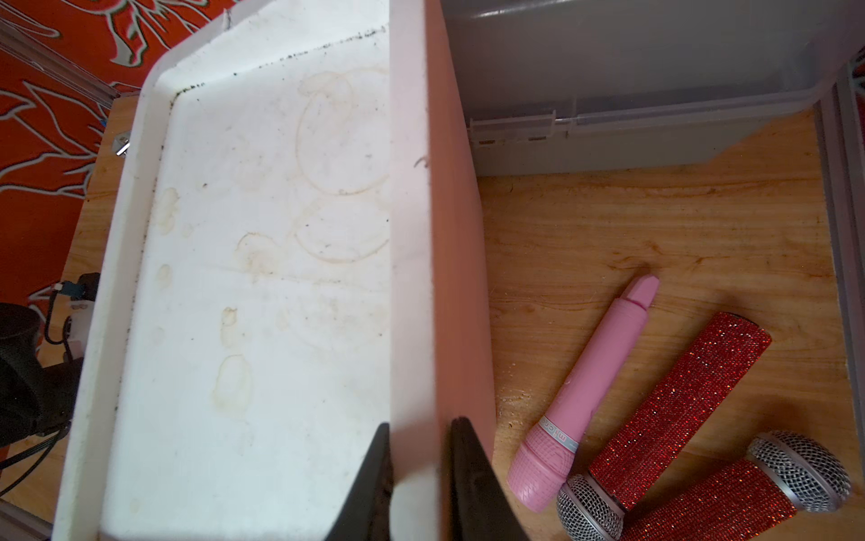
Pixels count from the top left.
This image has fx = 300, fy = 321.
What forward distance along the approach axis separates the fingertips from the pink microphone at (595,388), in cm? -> 14.3 centimetres.
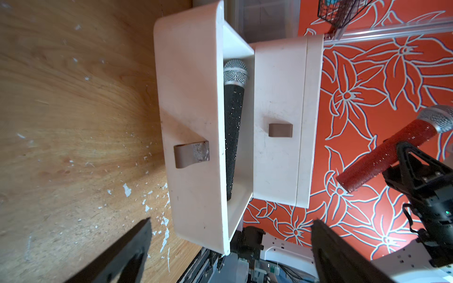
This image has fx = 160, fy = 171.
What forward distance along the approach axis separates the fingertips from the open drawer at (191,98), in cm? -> 10.1 centimetres.
